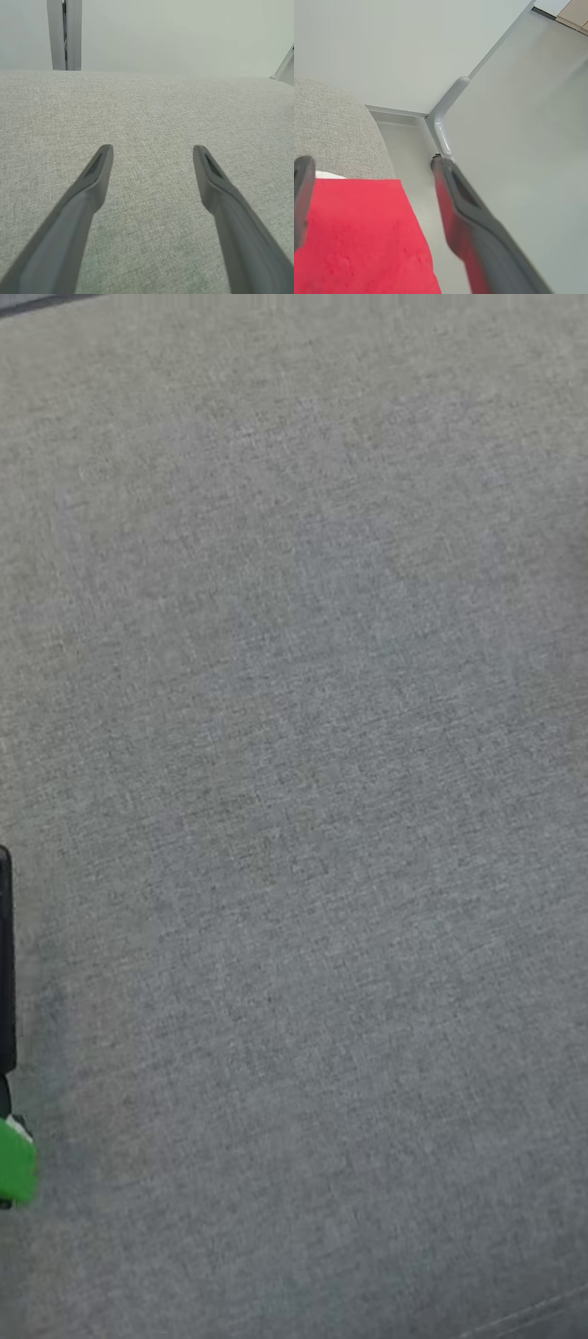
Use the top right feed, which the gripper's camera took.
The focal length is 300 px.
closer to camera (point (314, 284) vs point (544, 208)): point (314, 284)
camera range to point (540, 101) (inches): 76
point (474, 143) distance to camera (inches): 51
